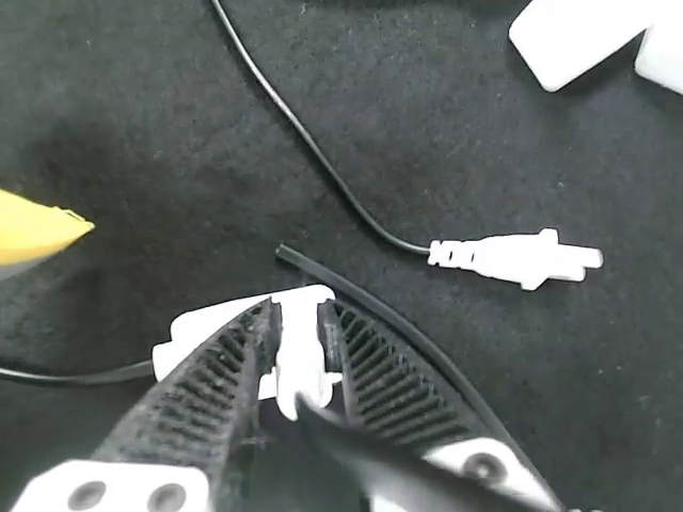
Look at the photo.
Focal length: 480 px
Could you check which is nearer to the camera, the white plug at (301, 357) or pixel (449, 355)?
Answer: the white plug at (301, 357)
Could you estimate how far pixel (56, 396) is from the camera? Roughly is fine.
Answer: approx. 15 cm
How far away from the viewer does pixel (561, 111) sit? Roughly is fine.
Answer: approx. 18 cm
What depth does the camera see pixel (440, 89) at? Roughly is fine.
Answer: approx. 18 cm
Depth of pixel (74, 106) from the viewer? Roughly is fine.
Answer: approx. 16 cm
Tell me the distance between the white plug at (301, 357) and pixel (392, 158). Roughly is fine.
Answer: approx. 8 cm
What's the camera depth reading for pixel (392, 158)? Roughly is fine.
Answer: approx. 17 cm
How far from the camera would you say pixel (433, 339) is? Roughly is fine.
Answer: approx. 17 cm
